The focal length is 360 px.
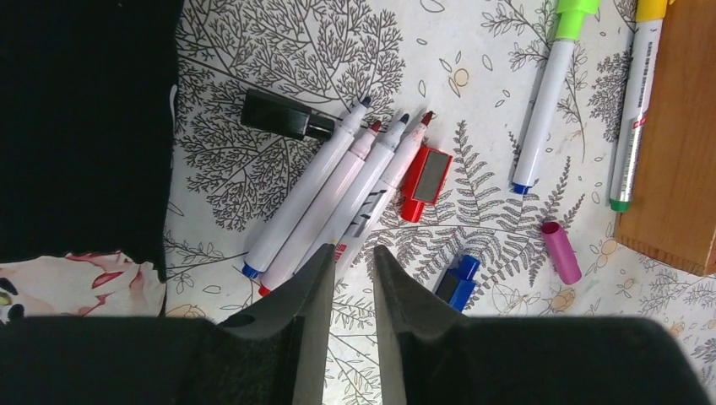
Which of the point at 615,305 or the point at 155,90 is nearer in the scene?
the point at 155,90

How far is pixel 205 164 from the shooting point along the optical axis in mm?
136

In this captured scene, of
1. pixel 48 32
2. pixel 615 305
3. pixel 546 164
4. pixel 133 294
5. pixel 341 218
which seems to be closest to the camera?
pixel 48 32

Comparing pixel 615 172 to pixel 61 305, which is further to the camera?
pixel 615 172

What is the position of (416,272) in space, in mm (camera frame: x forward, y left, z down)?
(185, -29, 34)

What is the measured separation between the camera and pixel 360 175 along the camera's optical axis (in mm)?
151

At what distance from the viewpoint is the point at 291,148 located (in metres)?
0.14

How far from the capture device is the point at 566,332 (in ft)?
0.11

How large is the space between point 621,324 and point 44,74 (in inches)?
4.92

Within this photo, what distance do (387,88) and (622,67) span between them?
5.15 inches

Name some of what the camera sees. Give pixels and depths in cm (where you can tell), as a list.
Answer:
- yellow-capped pen (633, 110): 18.5 cm
- neon green cap (576, 8)

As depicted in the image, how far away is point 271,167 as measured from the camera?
0.474 feet

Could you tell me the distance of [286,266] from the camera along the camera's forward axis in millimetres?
151

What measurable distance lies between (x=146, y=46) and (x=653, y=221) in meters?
0.25

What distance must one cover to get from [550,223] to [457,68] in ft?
0.34

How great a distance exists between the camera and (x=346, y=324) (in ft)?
0.59

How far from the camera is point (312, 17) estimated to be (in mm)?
132

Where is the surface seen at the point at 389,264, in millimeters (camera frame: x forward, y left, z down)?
(117, -10, 19)
